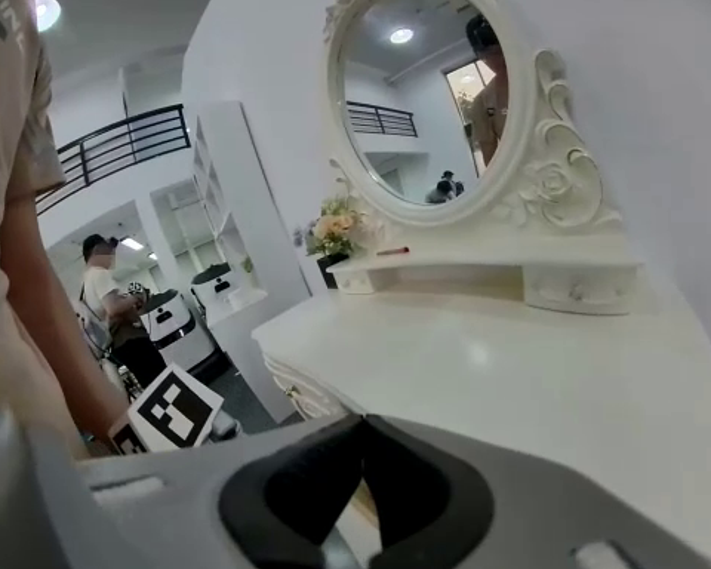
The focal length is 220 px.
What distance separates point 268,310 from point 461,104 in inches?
50.75

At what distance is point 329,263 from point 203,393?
0.674 m

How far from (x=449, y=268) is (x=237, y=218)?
114.9 centimetres

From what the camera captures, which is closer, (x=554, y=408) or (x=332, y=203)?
(x=554, y=408)

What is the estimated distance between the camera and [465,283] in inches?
19.50

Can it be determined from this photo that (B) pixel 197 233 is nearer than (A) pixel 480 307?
No

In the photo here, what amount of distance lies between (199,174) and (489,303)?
6.813 ft

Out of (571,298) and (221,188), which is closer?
(571,298)

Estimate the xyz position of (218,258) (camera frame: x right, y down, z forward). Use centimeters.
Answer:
(-226.5, -45.8, 341.0)

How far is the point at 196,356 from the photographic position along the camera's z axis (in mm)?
2326

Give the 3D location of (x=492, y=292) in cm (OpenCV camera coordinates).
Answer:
(28.2, 1.3, 41.5)

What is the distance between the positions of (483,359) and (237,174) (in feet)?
4.711

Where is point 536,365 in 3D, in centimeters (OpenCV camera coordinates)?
(22.5, 9.7, 21.8)

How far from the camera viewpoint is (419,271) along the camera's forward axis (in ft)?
2.026

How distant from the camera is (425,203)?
1.787ft

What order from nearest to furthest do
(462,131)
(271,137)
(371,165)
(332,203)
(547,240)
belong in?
(547,240)
(462,131)
(371,165)
(332,203)
(271,137)

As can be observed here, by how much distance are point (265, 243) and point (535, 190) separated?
1.279 m

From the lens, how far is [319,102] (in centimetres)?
60.3

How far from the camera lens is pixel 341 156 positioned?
646 millimetres

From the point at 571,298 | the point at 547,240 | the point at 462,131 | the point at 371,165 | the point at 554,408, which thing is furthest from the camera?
the point at 371,165

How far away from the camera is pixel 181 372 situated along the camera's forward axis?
153 millimetres

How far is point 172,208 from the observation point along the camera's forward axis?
9.721 ft

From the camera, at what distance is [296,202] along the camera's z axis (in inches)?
41.78
